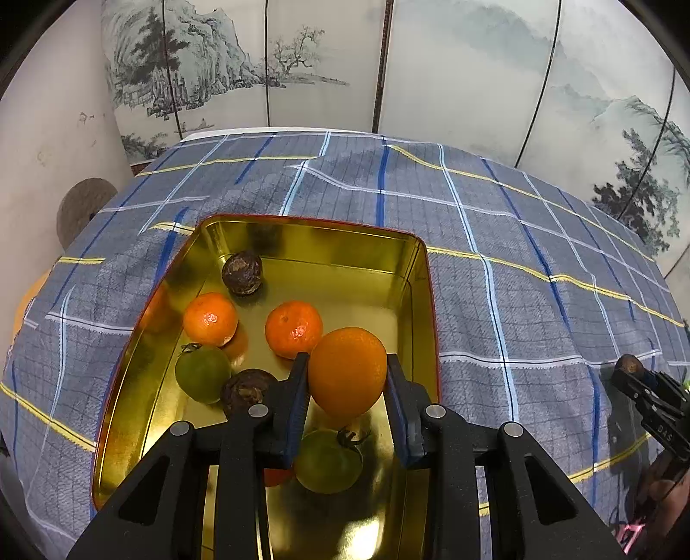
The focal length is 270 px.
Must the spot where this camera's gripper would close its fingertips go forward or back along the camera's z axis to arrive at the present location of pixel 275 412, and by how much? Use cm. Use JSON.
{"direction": "back", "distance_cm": 5.8}

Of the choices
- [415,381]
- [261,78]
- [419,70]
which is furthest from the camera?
[261,78]

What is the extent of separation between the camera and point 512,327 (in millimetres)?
199

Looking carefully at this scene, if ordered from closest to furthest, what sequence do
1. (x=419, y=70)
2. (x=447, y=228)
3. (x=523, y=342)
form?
(x=523, y=342) → (x=447, y=228) → (x=419, y=70)

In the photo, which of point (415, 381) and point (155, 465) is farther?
point (415, 381)

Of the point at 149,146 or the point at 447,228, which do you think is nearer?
the point at 447,228

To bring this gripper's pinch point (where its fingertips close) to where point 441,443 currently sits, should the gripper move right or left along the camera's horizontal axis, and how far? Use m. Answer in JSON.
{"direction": "right", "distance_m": 0.025}

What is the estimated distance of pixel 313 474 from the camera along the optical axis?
0.350 ft

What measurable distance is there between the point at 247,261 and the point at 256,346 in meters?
0.065

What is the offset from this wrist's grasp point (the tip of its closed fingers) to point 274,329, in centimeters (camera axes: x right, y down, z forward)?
(-4.3, -1.1, 2.7)

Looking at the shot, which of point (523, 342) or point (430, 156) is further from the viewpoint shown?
point (430, 156)

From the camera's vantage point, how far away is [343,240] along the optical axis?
199 mm

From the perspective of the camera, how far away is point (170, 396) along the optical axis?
145 millimetres

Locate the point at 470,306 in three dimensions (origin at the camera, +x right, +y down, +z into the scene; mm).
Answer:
(107, 13, 209)

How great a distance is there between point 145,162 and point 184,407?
63.67 inches

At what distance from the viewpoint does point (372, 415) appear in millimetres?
155

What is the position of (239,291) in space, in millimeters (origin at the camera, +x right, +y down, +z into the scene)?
(-82, 0, 193)

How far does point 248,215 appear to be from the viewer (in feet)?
0.616

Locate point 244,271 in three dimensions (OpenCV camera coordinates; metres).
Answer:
(-0.077, -0.015, 0.190)

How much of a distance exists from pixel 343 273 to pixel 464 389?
0.437 ft

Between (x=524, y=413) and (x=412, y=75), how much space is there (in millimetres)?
813

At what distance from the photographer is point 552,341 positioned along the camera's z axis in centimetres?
18.8

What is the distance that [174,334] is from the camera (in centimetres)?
16.4

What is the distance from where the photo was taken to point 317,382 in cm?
9.5

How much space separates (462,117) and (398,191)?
1.913 feet

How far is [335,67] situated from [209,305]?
85.0 centimetres

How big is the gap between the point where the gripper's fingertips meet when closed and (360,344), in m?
0.034
